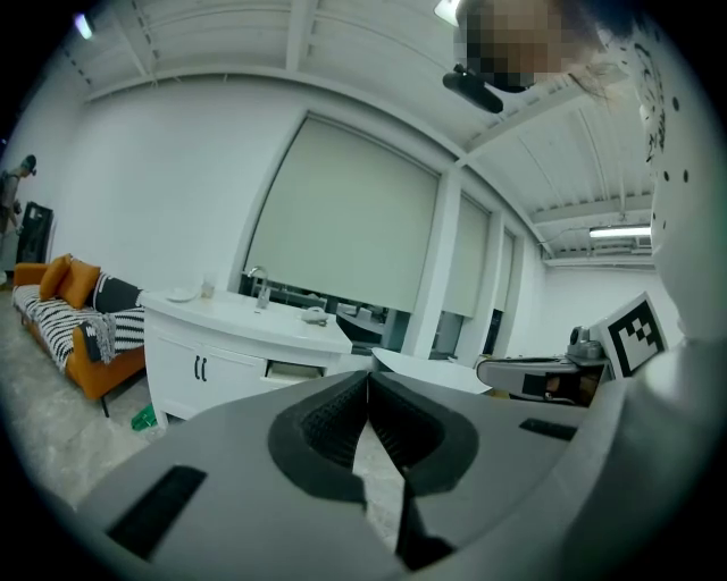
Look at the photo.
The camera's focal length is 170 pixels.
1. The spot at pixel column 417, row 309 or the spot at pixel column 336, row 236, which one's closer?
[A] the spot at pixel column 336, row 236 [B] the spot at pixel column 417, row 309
A
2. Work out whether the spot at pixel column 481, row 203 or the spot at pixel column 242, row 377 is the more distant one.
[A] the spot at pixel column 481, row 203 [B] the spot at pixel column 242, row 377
A
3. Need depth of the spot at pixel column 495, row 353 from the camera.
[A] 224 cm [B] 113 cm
A
